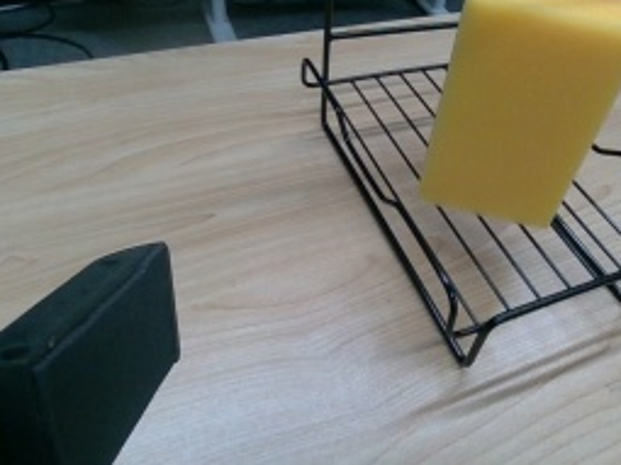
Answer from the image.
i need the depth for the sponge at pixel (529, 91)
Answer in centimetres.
Close to 20.9cm.

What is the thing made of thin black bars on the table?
It is a black wire rack.

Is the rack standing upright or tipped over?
The rack is standing upright on the table.

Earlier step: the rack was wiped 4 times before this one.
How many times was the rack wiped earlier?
4 times

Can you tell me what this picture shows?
A yellow sponge-like block is seen at a black wire rack on a light wooden table, with a dark gripper finger at the lower left.

